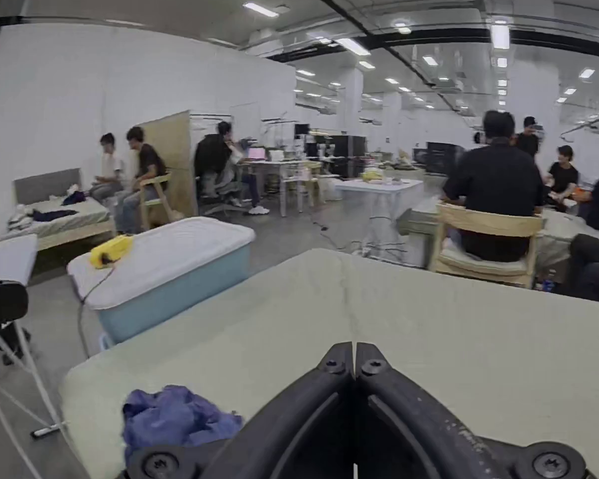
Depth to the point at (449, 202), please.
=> 4.3 feet
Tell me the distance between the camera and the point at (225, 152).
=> 11.6 feet
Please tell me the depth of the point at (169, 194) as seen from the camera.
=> 11.4 feet
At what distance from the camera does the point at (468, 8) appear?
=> 12.2 feet
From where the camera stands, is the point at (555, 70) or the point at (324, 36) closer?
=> the point at (555, 70)
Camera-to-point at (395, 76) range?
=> 22.2 feet
